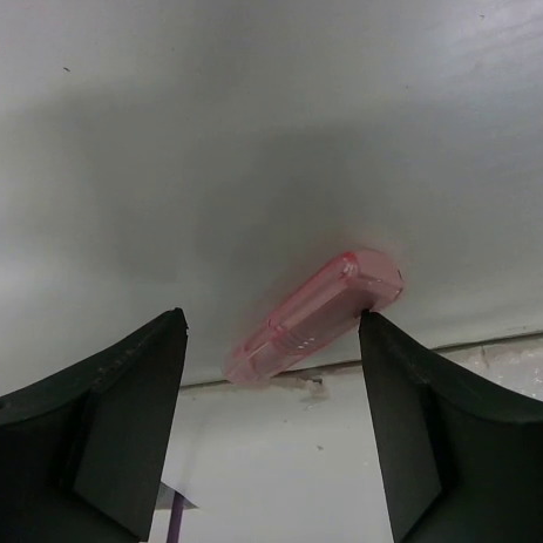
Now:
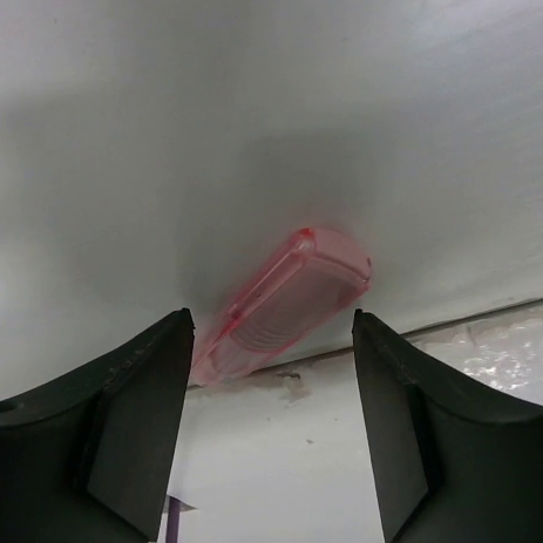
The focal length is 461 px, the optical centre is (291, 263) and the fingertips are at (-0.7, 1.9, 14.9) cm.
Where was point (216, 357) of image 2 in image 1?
[257, 359]
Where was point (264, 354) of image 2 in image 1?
[295, 359]
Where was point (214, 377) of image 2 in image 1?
[251, 376]
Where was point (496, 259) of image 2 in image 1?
[515, 289]
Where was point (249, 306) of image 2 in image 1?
[291, 317]
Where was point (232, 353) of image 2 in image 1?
[272, 357]
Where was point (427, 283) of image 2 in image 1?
[449, 303]
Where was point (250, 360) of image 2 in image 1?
[283, 364]
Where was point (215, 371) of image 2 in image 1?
[253, 371]
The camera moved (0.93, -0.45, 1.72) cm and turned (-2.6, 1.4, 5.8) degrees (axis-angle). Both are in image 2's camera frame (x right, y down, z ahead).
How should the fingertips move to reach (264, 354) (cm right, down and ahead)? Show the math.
Match in image 1: (295, 359)
Lens distortion: small
Without the rotation = (295, 359) rotated by (2.6, -1.4, -5.8) degrees = (292, 337)
Parallax in x = 292 - 264 = 28 px
Pixels from centre = 292 - 291 = 1 px
Depth = (focal length * move right - pixels from centre * move ahead) / parallax = (461 * 0.93 - 1 * 1.72) / 28 = (428.73 - 1.72) / 28 = 427.01 / 28 = 15.3 cm
Right of the camera = (x - centre x) * depth / focal length = (264 - 291) * 15.3 / 461 = -0.9 cm
Down from the camera = (y - centre y) * depth / focal length = (354 - 263) * 15.3 / 461 = 3.0 cm
Offset = (right, down, depth) - fingertips = (-0.9, 3.0, 15.3) - (-0.7, 1.9, 14.9) = (-0.2, 1.1, 0.4) cm
Between the fingers? yes
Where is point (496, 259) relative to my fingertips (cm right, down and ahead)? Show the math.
Match in image 1: (515, 289)
Lens distortion: small
Without the rotation = (515, 289) rotated by (2.6, -1.4, -5.8) degrees = (502, 246)
Parallax in y = 246 - 259 = -13 px
Pixels from centre = 246 - 263 = -17 px
Depth = (focal length * move down - pixels from centre * move ahead) / parallax = (461 * (-0.45) - (-17) * 1.72) / (-13) = (-207.45 - (-29.24)) / (-13) = -178.21 / (-13) = 13.7 cm
Right of the camera = (x - centre x) * depth / focal length = (496 - 291) * 13.7 / 461 = 6.1 cm
Down from the camera = (y - centre y) * depth / focal length = (259 - 263) * 13.7 / 461 = -0.1 cm
Offset = (right, down, depth) - fingertips = (6.1, -0.1, 13.7) - (-0.7, 1.9, 14.9) = (6.8, -2.0, -1.2) cm
Between the fingers? no
